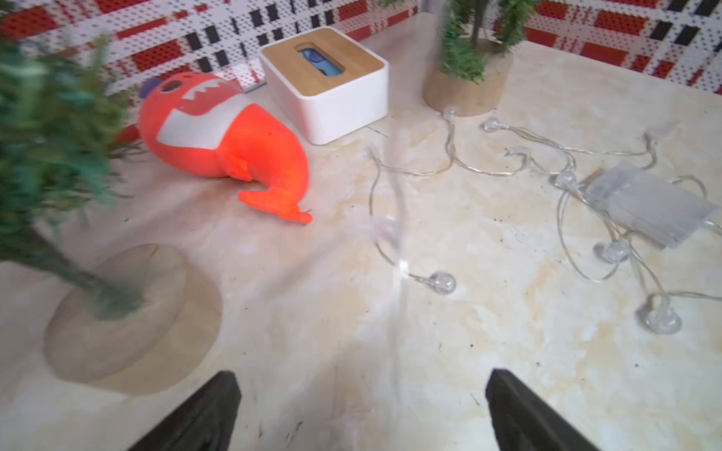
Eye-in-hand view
Checking the point at x=170, y=445 against the point at x=628, y=127, the one with less depth is the point at x=170, y=445.
The z-distance from the camera to the point at x=64, y=103 is 3 inches.
Between the point at x=619, y=14 and the point at x=471, y=388, the one more in the foreground is the point at x=471, y=388.
The 3D distance between the point at x=619, y=14 and the point at x=64, y=103 comes to 27 inches.
Measured from the camera, the point at x=121, y=441 is 7 inches away.
The point at x=275, y=189 sits 10 inches from the camera.
